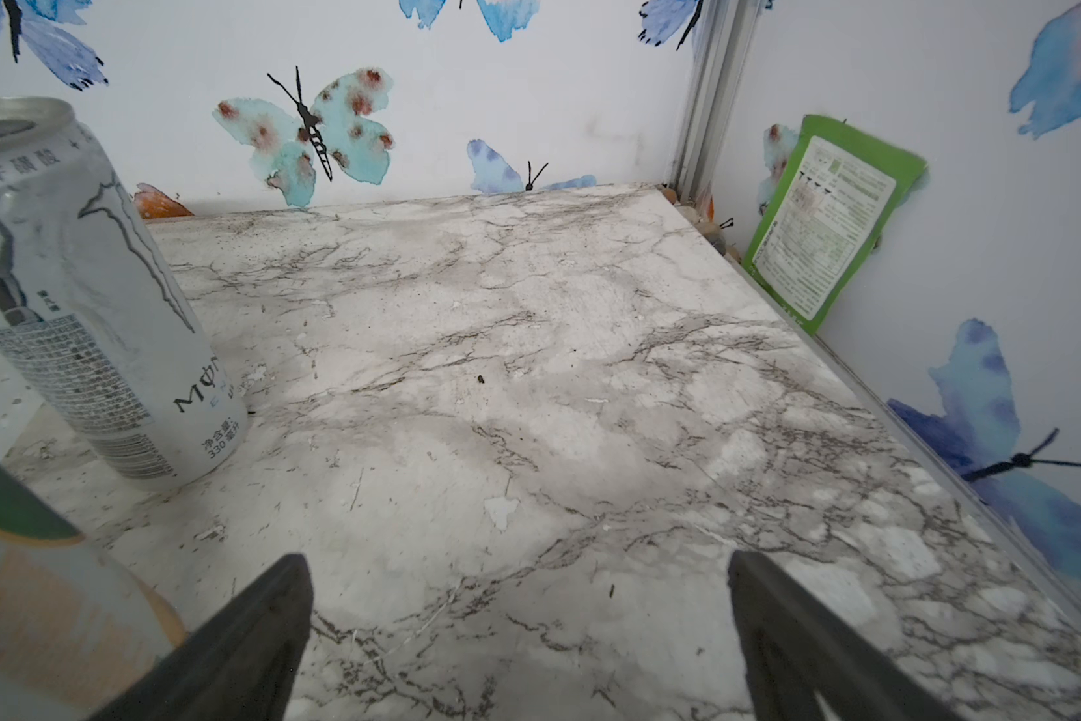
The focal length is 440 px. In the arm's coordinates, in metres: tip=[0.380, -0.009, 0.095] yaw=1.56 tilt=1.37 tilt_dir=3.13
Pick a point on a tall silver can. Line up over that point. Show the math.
Tall silver can: at (10, 214)
Where the gripper would land: (507, 708)
Offset right in the image ≈ -0.146 m
Offset up in the image ≈ 0.073 m
Image right, in the arm's axes = (cos(yaw), sin(yaw)) = (cos(1.56), sin(1.56)) = (0.011, 1.000)
Image up, in the arm's axes = (-sin(yaw), cos(yaw)) = (-1.000, 0.011)
Move = offset right × image right + offset up × image up = -0.146 × (0.011, 1.000) + 0.073 × (-1.000, 0.011) = (-0.075, -0.145) m
Goal = tip + move = (0.380, -0.009) + (-0.075, -0.145) = (0.305, -0.154) m
Distance to move = √((-0.075)² + (-0.145)²) = 0.163 m
Lined up before moving (within 0.02 m)? 0.163 ≥ 0.02, so no
